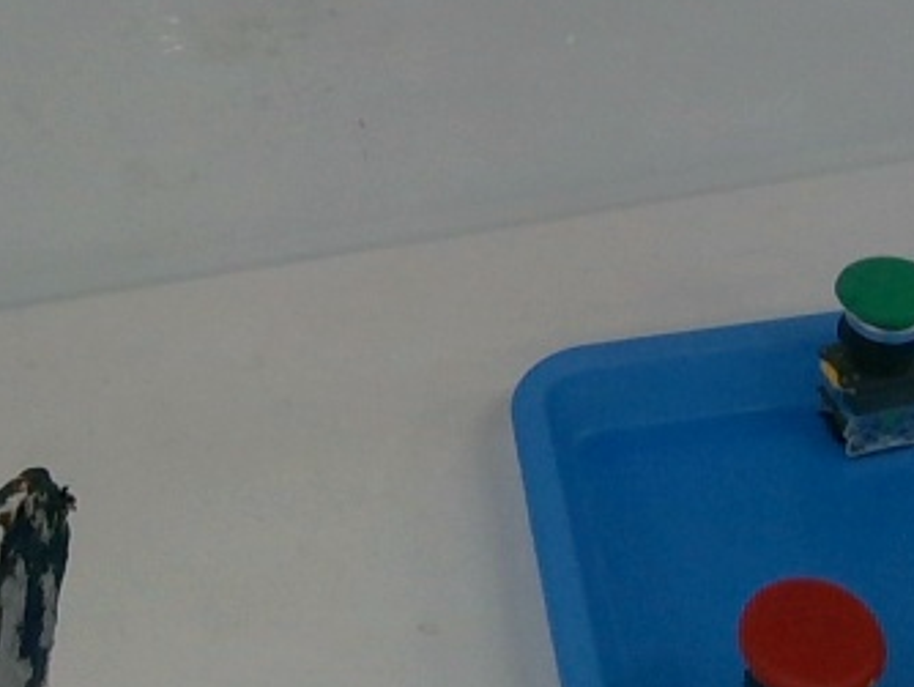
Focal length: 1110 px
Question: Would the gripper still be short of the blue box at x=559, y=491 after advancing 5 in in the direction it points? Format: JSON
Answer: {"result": true}

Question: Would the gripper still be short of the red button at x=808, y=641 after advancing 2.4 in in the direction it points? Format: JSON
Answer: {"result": true}

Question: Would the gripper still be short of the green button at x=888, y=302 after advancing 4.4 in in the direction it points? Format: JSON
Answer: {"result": true}

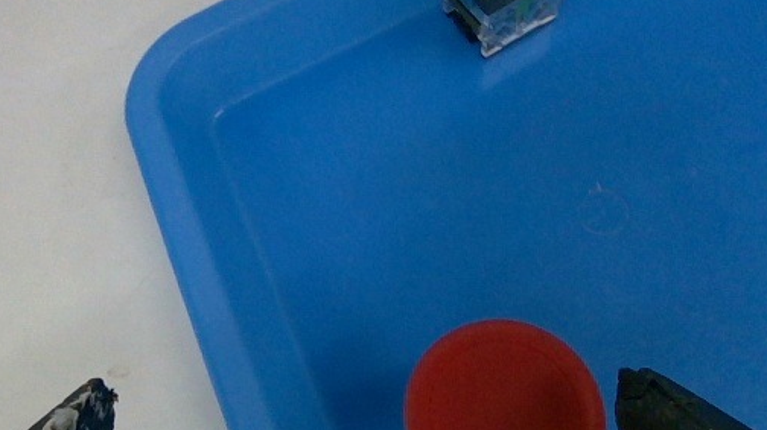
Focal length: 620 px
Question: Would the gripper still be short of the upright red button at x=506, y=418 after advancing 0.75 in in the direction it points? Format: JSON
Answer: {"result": false}

